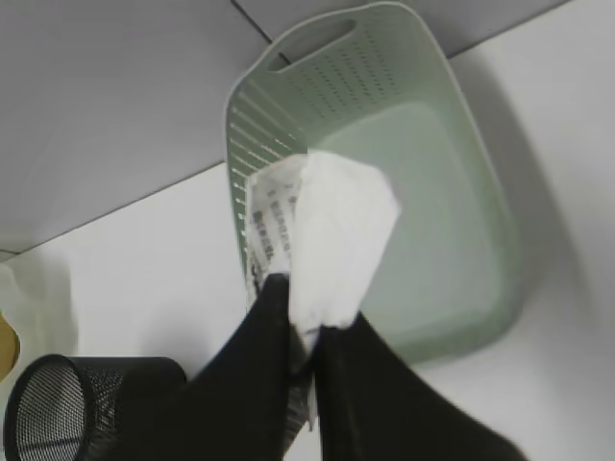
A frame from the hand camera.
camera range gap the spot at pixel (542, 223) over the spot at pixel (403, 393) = 9 inches.
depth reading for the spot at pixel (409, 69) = 13 inches.
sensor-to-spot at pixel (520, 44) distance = 13 inches.
